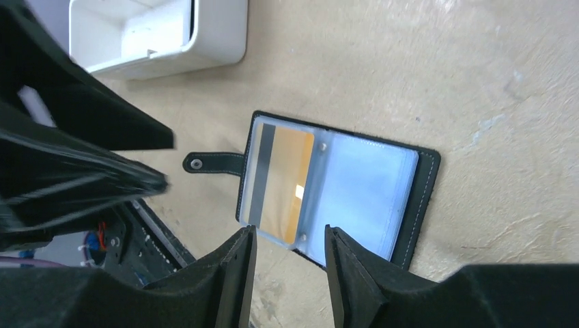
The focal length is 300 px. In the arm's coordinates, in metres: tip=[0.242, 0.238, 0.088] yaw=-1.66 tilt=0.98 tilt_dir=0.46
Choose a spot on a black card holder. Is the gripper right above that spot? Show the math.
Black card holder: at (228, 163)
Where the gripper would land: (353, 204)
Gap right in the image ≈ -0.127 m
Gap up in the image ≈ 0.027 m
Image right, in the arm's axes = (cos(yaw), sin(yaw)) = (cos(-1.66), sin(-1.66)) = (-0.089, -0.996)
Image up, in the arm's axes = (-sin(yaw), cos(yaw)) = (0.996, -0.089)
Move = gap right * image right + gap up * image up = -0.127 * (-0.089, -0.996) + 0.027 * (0.996, -0.089) = (0.038, 0.124) m
Target = tip + move = (0.242, 0.238) + (0.038, 0.124) = (0.280, 0.362) m
Distance to move = sqrt(0.038^2 + 0.124^2) = 0.130 m
Lined up (within 0.02 m)? 0.130 >= 0.02, so no
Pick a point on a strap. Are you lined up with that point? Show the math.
Strap: at (199, 162)
Where the gripper would land: (353, 204)
Gap right in the image ≈ -0.142 m
Gap up in the image ≈ 0.028 m
Image right, in the arm's axes = (cos(yaw), sin(yaw)) = (cos(-1.66), sin(-1.66)) = (-0.089, -0.996)
Image up, in the arm's axes = (-sin(yaw), cos(yaw)) = (0.996, -0.089)
Move = gap right * image right + gap up * image up = -0.142 * (-0.089, -0.996) + 0.028 * (0.996, -0.089) = (0.041, 0.139) m
Target = tip + move = (0.242, 0.238) + (0.041, 0.139) = (0.283, 0.377) m
Distance to move = sqrt(0.041^2 + 0.139^2) = 0.145 m
Lined up (within 0.02 m)? 0.145 >= 0.02, so no
